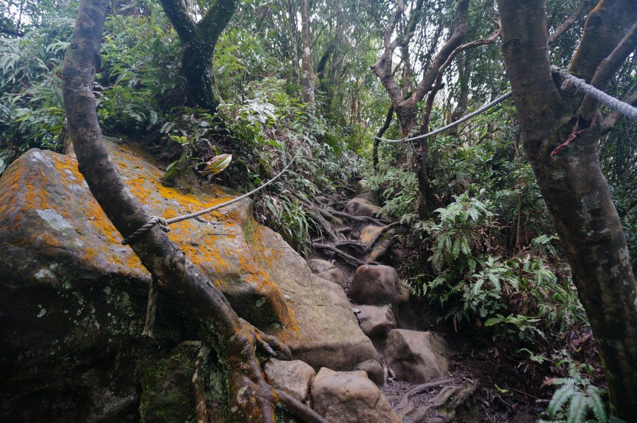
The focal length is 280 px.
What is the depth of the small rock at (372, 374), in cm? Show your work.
Edge pixels: (358, 363), (384, 383)
True size: about 31.6 cm
Size in pixels = sqrt((384 - 358)^2 + (383 - 363)^2) = 33 px
Distance from the camera = focal length * true size / size in pixels = 280 * 31.6 / 33 = 268.1 cm
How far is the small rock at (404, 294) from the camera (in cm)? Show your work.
Edge pixels: (404, 286), (399, 304)
True size: about 26.8 cm
Size in pixels = sqrt((404 - 399)^2 + (304 - 286)^2) = 19 px
Distance from the camera = focal length * true size / size in pixels = 280 * 26.8 / 19 = 394.9 cm
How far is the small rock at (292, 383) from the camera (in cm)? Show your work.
Edge pixels: (265, 361), (310, 386)
True size: about 34.4 cm
Size in pixels = sqrt((310 - 265)^2 + (386 - 361)^2) = 51 px
Distance from the camera = focal length * true size / size in pixels = 280 * 34.4 / 51 = 188.9 cm
